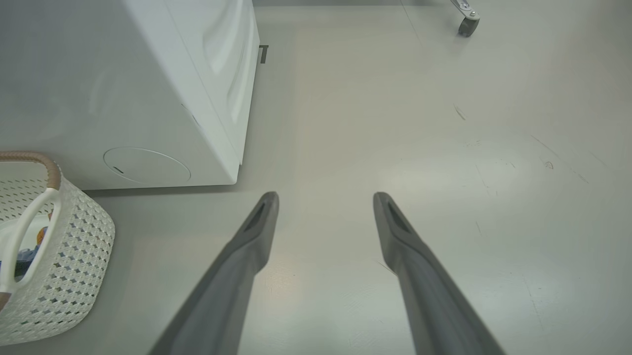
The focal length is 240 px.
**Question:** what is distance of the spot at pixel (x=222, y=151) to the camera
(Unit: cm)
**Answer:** It's roughly 36.3 cm from the lens.

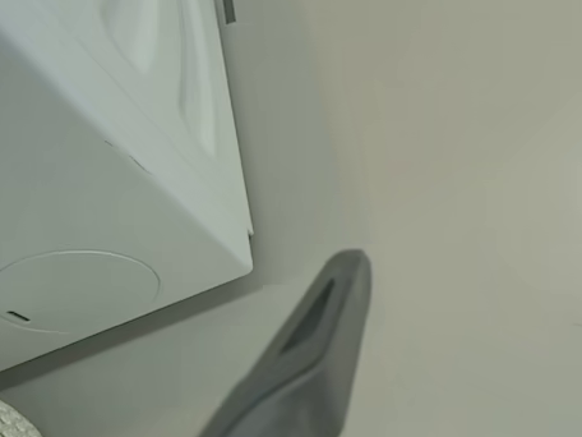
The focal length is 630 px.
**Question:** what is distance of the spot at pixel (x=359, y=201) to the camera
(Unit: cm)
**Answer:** It's roughly 60.1 cm from the lens.

